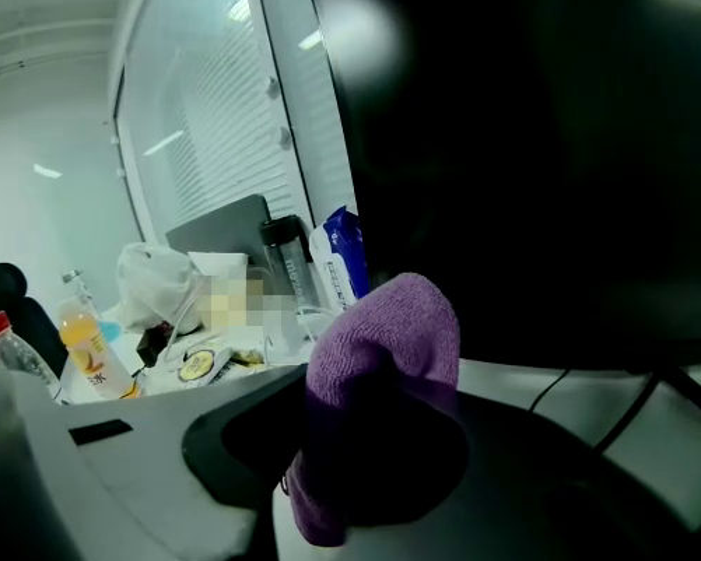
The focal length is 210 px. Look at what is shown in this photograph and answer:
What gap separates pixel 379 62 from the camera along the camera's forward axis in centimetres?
8.1

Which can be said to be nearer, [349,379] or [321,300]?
[349,379]

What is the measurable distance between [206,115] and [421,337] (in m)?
0.650

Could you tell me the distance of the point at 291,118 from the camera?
277mm

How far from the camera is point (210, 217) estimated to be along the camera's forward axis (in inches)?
18.59

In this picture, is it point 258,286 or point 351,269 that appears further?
point 258,286

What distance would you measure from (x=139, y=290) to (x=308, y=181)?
1.395 ft

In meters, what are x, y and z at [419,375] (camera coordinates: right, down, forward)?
(0.030, 0.041, 0.088)

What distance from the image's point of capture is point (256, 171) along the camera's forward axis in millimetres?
361

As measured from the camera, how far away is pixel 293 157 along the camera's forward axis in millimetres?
302

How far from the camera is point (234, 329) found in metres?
0.341

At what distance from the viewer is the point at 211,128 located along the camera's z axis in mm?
377

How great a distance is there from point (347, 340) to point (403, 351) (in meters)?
0.023

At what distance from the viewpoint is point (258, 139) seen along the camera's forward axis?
32.2cm

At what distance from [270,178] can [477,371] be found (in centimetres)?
44.3

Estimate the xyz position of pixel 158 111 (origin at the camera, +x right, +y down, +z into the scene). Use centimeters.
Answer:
(-75.0, -65.6, 48.1)

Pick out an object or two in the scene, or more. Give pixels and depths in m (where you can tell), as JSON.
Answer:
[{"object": "purple cloth", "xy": [382, 340], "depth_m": 0.085}, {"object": "monitor", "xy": [540, 105]}]

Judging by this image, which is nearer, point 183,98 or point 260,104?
point 260,104
